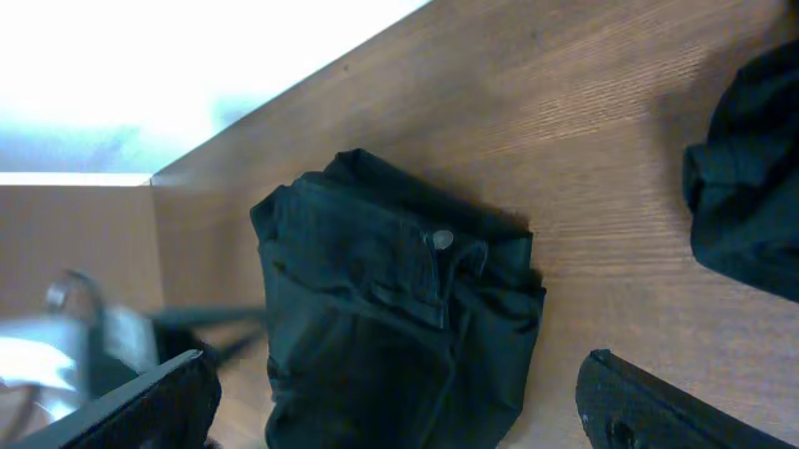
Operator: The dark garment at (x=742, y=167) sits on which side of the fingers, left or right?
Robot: right
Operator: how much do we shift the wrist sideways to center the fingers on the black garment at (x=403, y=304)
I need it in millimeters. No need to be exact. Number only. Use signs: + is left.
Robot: -5
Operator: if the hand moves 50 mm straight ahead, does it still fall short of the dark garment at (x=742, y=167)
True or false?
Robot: true
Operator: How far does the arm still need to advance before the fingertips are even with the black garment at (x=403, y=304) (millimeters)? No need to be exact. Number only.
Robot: 172
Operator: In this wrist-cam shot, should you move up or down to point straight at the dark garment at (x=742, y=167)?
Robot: up
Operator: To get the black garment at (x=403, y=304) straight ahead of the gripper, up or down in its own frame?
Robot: down
